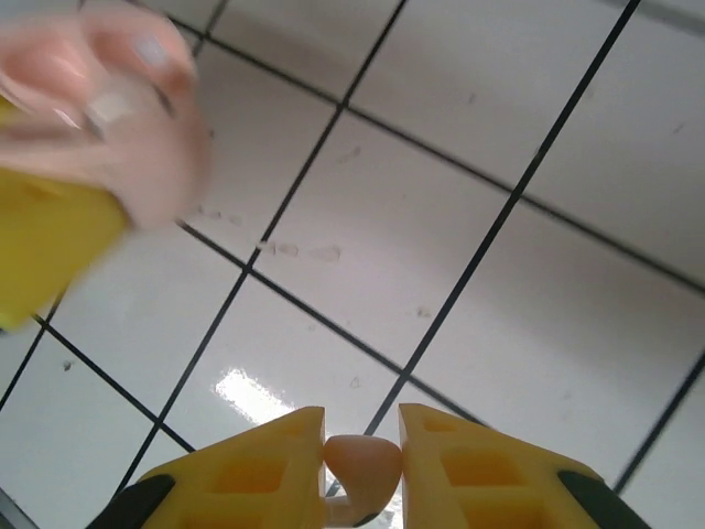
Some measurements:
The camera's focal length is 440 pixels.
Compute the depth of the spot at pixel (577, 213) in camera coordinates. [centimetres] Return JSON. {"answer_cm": 19.5}
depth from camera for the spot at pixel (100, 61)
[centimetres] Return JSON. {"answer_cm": 9.8}
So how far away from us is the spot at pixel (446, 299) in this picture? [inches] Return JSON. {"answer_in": 8.1}
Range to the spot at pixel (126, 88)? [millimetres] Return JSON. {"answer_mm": 94}
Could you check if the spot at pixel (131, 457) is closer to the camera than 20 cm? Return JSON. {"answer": false}
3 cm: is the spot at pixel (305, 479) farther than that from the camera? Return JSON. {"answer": true}
